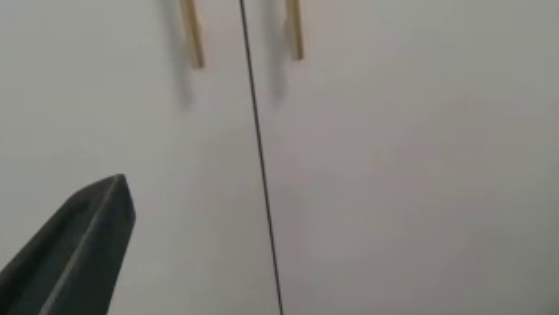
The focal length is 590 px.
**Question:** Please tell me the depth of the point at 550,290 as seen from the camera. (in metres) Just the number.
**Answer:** 0.699

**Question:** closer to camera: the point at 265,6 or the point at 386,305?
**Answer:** point at 265,6

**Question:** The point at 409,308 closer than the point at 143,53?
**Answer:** No

